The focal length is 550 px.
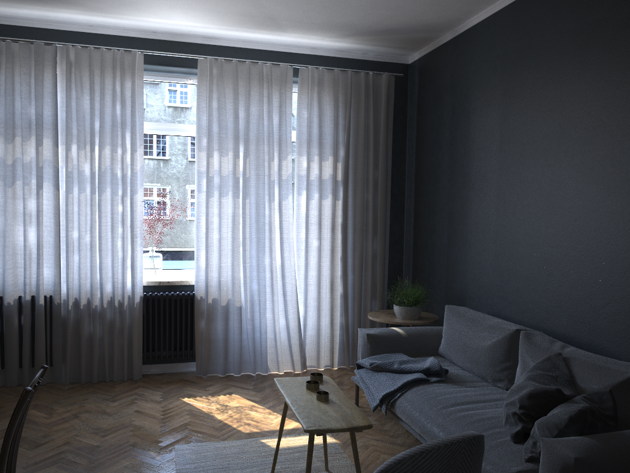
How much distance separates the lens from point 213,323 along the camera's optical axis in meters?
4.86

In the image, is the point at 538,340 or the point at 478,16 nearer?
the point at 538,340

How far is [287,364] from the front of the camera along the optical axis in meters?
5.04

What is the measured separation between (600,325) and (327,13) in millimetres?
2930

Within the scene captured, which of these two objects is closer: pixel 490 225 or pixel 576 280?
pixel 576 280

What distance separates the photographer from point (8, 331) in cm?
441

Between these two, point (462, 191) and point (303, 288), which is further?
point (303, 288)

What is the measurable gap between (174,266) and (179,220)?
1.43 ft

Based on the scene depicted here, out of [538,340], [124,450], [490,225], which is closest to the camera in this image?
[538,340]

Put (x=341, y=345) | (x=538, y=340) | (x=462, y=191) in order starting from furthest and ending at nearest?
1. (x=341, y=345)
2. (x=462, y=191)
3. (x=538, y=340)

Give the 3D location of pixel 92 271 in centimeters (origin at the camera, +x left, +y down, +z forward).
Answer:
(184, 22, 452)

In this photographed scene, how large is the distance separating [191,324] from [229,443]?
5.66 ft

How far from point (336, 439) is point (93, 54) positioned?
3.54 meters

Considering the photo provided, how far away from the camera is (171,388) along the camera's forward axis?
449 cm

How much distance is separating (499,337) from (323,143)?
2449 mm

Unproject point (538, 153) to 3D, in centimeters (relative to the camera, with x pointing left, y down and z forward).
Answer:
(-144, -59, 352)

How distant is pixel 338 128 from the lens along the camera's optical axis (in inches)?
197

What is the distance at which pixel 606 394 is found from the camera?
2471 millimetres

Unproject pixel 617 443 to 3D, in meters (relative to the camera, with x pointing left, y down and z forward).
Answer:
(-1.17, 0.77, 2.12)

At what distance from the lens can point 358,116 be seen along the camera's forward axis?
5090 millimetres

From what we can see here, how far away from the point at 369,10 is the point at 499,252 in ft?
6.73

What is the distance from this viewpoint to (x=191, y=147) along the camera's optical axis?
5.09 metres

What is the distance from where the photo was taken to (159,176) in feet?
16.5
